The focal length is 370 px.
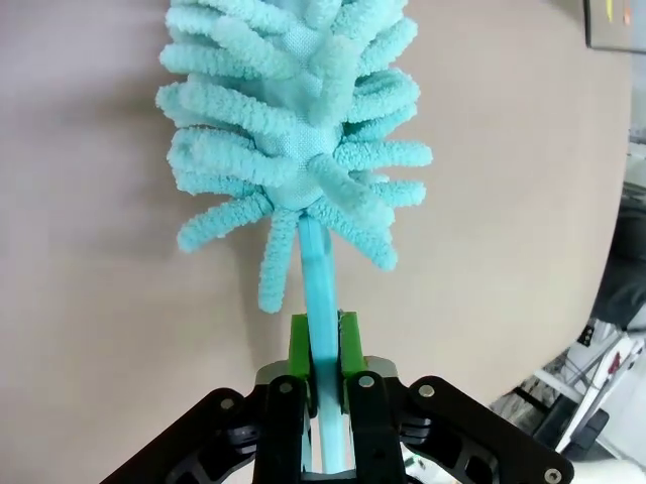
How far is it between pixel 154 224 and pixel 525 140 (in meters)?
0.262

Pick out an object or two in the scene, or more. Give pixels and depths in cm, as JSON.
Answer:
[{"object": "teal duster", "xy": [294, 131], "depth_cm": 9.1}]

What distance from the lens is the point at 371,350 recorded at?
0.238 meters

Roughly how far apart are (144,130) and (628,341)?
197.8cm

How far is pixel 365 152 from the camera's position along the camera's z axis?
0.343 feet

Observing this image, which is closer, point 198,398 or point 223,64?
point 223,64

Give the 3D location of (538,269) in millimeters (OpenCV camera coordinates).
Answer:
(212, 22, 321)

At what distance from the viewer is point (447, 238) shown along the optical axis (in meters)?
0.238

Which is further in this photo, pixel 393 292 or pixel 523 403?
pixel 523 403

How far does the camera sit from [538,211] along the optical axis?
288 millimetres

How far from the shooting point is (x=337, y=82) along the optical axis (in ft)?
0.271

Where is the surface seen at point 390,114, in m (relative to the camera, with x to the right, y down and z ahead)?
(0.020, -0.041, 0.106)

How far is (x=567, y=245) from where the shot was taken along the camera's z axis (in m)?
0.343

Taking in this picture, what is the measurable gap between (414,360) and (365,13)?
243mm

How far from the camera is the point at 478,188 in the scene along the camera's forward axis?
23.8 centimetres

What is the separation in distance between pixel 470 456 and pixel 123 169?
0.160 metres

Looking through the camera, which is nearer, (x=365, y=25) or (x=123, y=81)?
(x=365, y=25)

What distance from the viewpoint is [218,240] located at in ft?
0.539
